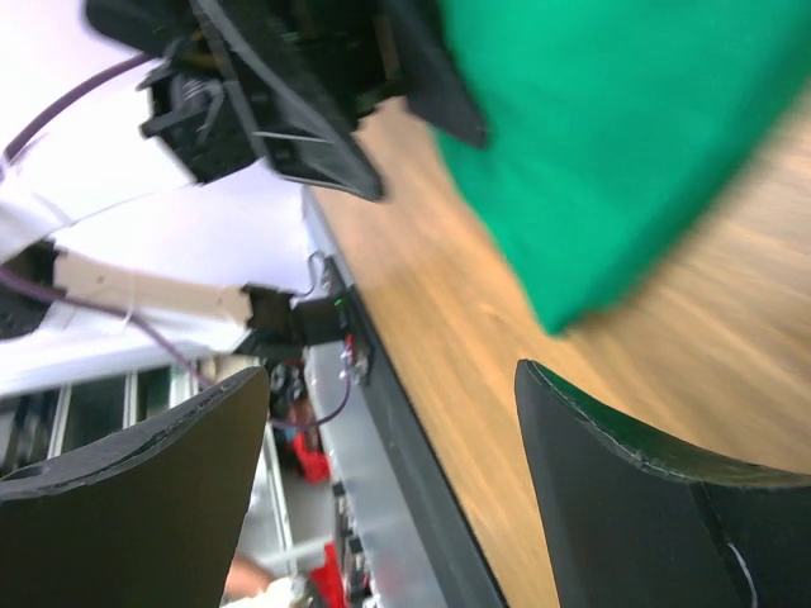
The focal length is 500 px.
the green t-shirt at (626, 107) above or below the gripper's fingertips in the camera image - Above.
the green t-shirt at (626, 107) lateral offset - 3.0 in to the right.
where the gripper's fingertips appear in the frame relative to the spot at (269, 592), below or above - Above.
